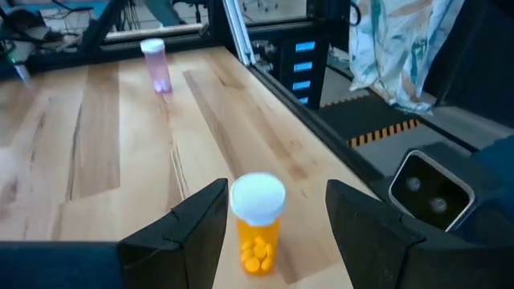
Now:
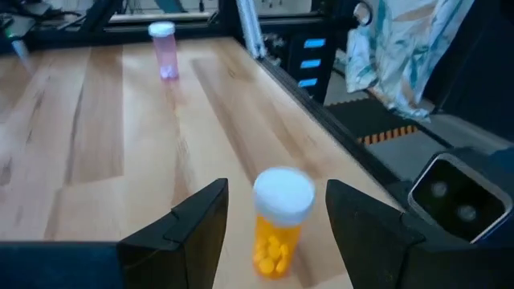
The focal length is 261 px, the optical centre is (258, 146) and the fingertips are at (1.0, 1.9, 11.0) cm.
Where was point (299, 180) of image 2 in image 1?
[272, 182]
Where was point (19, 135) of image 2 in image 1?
[23, 156]
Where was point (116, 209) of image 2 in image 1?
[113, 218]
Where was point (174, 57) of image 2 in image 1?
[166, 71]
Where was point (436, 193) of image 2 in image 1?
[411, 188]
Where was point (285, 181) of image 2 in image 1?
[260, 185]
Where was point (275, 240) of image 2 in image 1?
[261, 240]
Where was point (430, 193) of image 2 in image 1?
[405, 188]
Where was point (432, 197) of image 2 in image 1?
[408, 192]
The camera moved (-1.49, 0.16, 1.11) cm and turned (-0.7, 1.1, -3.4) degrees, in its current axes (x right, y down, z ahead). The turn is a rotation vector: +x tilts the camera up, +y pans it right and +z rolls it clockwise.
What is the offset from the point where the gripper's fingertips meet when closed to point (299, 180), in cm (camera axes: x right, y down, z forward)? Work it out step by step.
In image 1: (272, 182)
Lens distortion: small
Corrected for the turn = (272, 182) rotated by (0.7, -1.1, 3.4) degrees = (265, 179)
Parallax in x = 265 − 299 = -34 px
Pixels from centre = 265 − 258 = 7 px
Depth = (focal length × move right − pixels from centre × move ahead) ÷ parallax = (261 × (-1.49) − 7 × 1.11) ÷ (-34) = (-388.89 − 7.77) ÷ (-34) = -396.66 ÷ (-34) = 11.7 cm
Right of the camera = (x − centre x) × depth ÷ focal length = (299 − 258) × 11.7 ÷ 261 = 1.8 cm
Down from the camera = (y − centre y) × depth ÷ focal length = (180 − 146) × 11.7 ÷ 261 = 1.5 cm
Offset = (right, down, depth) − fingertips = (1.8, 1.5, 11.7) − (1.0, 1.9, 11.0) = (0.8, -0.4, 0.7) cm
Is that point where the fingertips would close? maybe
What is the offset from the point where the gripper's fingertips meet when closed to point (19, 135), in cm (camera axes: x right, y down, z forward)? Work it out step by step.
In image 1: (23, 156)
Lens distortion: small
Corrected for the turn = (23, 156) rotated by (0.7, -1.1, 3.4) degrees = (14, 139)
Parallax in x = 14 − 19 = -5 px, too small to triangulate
Depth by eye ≈ 22.5 cm
Right of the camera ≈ -20.9 cm
Down from the camera ≈ -1.0 cm
Offset = (right, down, depth) − fingertips = (-20.9, -1.0, 22.5) − (1.0, 1.9, 11.0) = (-21.9, -2.9, 11.5) cm
Is that point where the fingertips would close? no
